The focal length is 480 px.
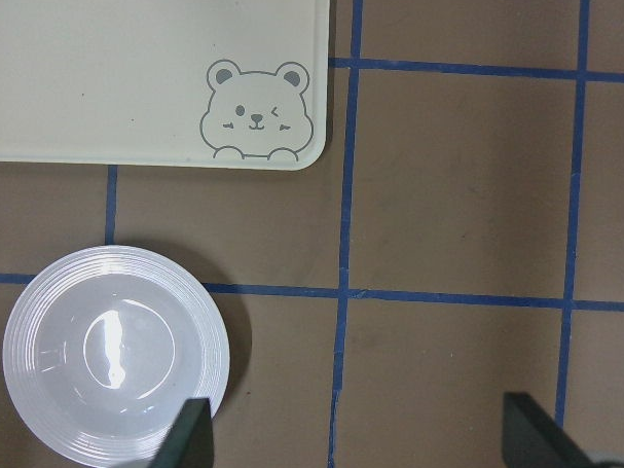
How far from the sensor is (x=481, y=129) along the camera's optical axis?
497mm

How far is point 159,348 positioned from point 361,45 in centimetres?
37.7

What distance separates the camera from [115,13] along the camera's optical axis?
0.492m

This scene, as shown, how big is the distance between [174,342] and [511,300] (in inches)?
14.03

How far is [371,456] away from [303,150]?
0.332 m

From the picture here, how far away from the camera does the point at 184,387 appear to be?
49.5 centimetres

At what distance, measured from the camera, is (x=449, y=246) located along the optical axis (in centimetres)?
50.1

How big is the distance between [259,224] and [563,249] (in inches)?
12.67

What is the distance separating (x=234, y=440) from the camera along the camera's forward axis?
20.05 inches

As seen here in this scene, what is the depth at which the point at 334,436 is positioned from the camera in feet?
1.668

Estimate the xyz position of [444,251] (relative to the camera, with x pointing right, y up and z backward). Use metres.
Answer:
(0.140, -0.018, -0.501)

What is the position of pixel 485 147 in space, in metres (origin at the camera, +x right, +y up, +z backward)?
(0.182, 0.090, -0.497)

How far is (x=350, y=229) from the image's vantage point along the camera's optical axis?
501mm

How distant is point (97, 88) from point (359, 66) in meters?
0.271

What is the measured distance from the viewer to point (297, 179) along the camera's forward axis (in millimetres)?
499

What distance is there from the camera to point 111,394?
0.501 m

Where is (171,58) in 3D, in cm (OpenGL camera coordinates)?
(-14.5, 18.1, -49.3)

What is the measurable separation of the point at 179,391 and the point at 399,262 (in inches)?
10.41
